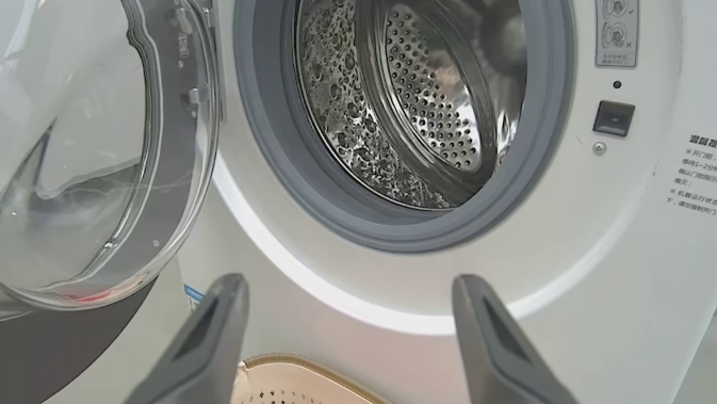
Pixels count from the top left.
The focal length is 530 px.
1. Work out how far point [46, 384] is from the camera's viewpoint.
35.4 centimetres
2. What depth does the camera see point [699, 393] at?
75.2 centimetres
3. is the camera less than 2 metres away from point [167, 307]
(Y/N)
Y
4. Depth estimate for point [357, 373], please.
54.4 centimetres
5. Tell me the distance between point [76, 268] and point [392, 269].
27.8 centimetres
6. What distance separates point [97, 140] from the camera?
31.9 centimetres
